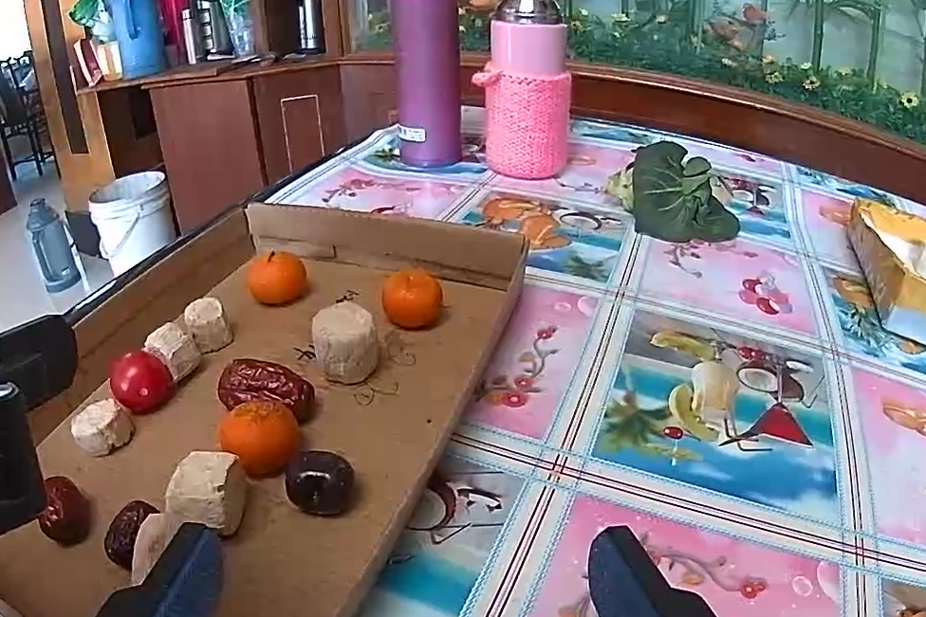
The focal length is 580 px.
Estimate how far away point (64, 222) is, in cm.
205.5
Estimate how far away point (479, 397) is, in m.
0.277
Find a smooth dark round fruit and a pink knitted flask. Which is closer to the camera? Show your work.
Smooth dark round fruit: at (319, 480), depth ~ 21.5 cm
Pink knitted flask: at (525, 81), depth ~ 44.5 cm
Depths: 21.5 < 44.5
Answer: smooth dark round fruit
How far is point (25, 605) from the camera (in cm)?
18.5
